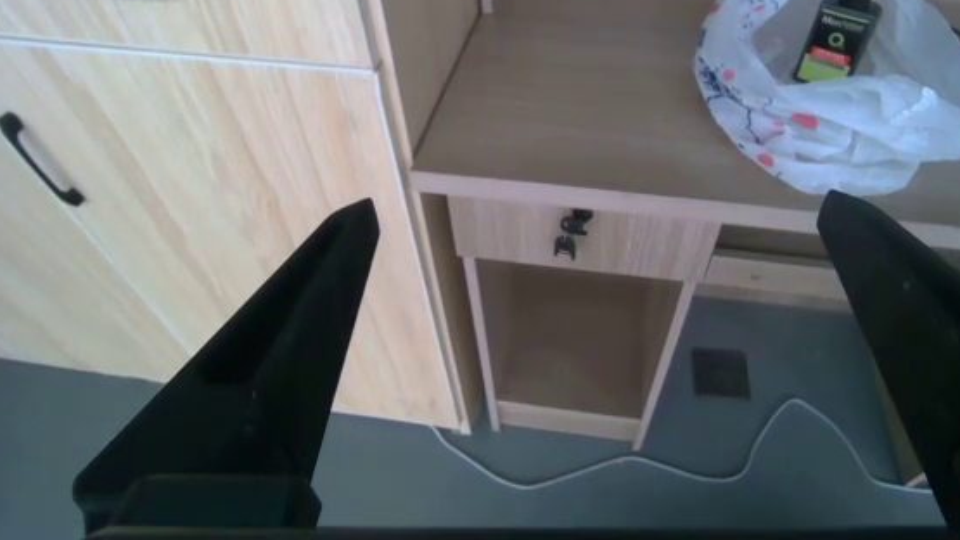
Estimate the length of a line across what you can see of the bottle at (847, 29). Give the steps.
True size ≈ 5.7 cm
Endpoints: (817, 16), (869, 39)
Size in pixels = √((869 − 817)² + (39 − 16)²) = 57 px
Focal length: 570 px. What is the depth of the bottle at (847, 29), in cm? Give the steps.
Distance = focal length × true size / size in pixels = 570 × 5.7 / 57 = 57.0 cm
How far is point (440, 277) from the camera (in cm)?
67.4
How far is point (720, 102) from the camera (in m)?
0.55
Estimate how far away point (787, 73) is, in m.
0.63
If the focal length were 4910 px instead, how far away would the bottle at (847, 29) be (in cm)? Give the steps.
Distance = focal length × true size / size in pixels = 4910 × 5.7 / 57 = 491.0 cm
